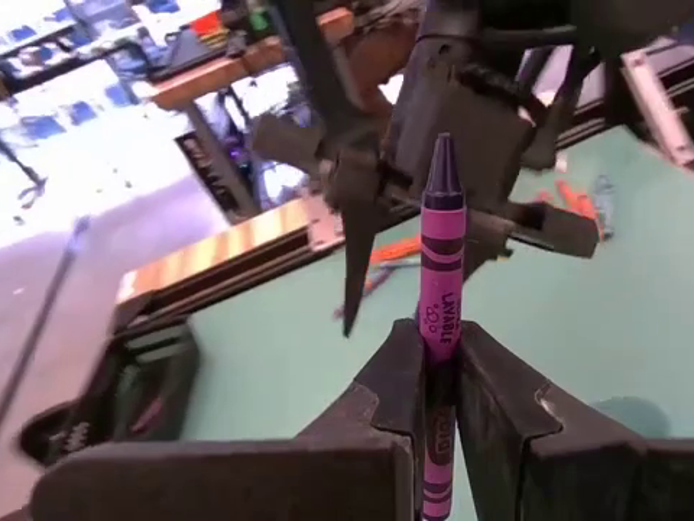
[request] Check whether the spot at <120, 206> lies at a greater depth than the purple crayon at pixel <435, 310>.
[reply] yes
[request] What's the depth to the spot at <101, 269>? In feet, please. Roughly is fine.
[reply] about 8 ft
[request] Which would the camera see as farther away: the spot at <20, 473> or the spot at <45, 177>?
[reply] the spot at <45, 177>
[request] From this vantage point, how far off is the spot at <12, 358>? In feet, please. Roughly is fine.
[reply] about 7 ft
